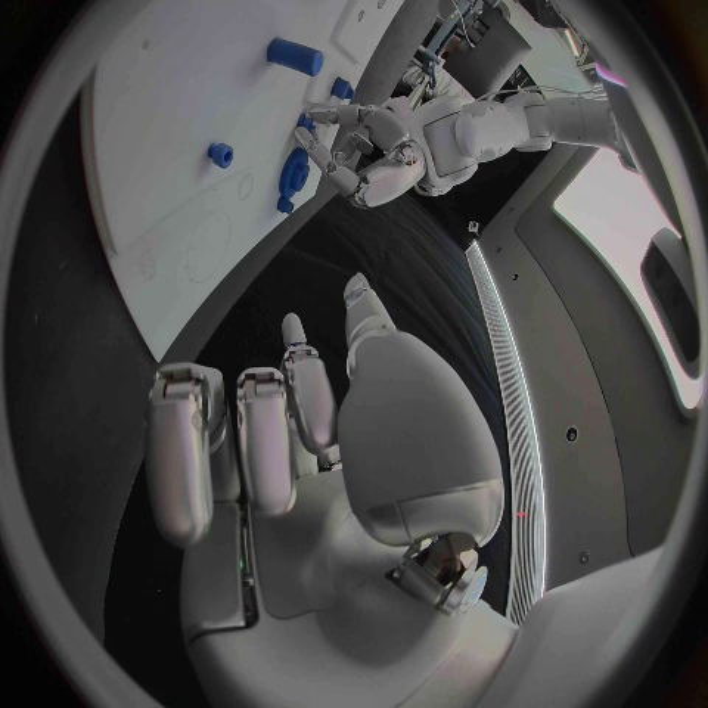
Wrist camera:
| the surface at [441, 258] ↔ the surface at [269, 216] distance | 6.2 feet |
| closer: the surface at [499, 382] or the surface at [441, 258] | The surface at [499, 382] |
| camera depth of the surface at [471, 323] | 5.1 feet |
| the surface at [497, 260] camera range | 6.7 feet |
